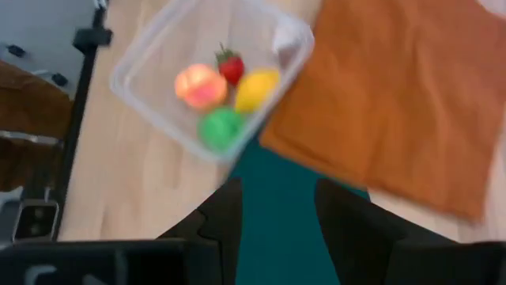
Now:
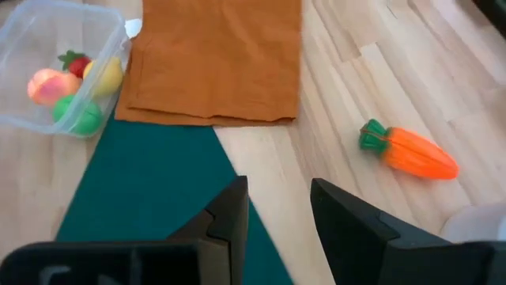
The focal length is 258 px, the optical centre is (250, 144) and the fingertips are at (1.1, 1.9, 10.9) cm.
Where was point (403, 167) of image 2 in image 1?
out of view
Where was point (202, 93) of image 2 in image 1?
[364, 144]
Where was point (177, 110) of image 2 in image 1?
[331, 157]
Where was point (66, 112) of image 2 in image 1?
[234, 146]
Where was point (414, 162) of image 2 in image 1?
out of view
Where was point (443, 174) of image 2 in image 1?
out of view
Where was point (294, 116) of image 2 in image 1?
[472, 215]
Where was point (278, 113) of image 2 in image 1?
[453, 203]
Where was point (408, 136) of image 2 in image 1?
out of view
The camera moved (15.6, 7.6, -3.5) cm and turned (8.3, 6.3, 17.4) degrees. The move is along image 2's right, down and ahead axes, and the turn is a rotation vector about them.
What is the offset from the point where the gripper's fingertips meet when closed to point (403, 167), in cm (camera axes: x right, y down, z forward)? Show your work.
Same point in image 1: out of view, so can't triangulate
Depth ≈ 24.8 cm
Right of the camera = (x - centre x) * depth / focal length = (403 - 250) * 24.8 / 258 = 14.7 cm
Down from the camera = (y - centre y) * depth / focal length = (167 - 144) * 24.8 / 258 = 2.2 cm
From the fingertips = (right, down, depth) - fingertips = (14.7, 2.2, 24.8) - (1.1, 1.9, 10.9) = (13.6, 0.3, 13.9) cm
Would the fingertips close on that exact spot? no
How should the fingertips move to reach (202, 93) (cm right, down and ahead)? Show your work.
Same point in image 1: (364, 144)
Lens distortion: small
Corrected for the turn = (364, 144) rotated by (-8.3, -6.3, -17.4) degrees = (333, 152)
Disparity in x = 333 - 202 = 131 px
Pixels from centre = 333 - 250 = 83 px
Depth = (focal length * move right - pixels from centre * move ahead) / disparity = (258 * 15.6 - 83 * (-3.5)) / 131 = (4024.8 - (-290.5)) / 131 = 4315.3 / 131 = 32.9 cm
Right of the camera ≈ -6.3 cm
Down from the camera ≈ -6.6 cm
From the fingertips = (right, down, depth) - fingertips = (-6.3, -6.6, 32.9) - (1.1, 1.9, 10.9) = (-7.4, -8.5, 22.0) cm
Would the fingertips close on that exact spot? no
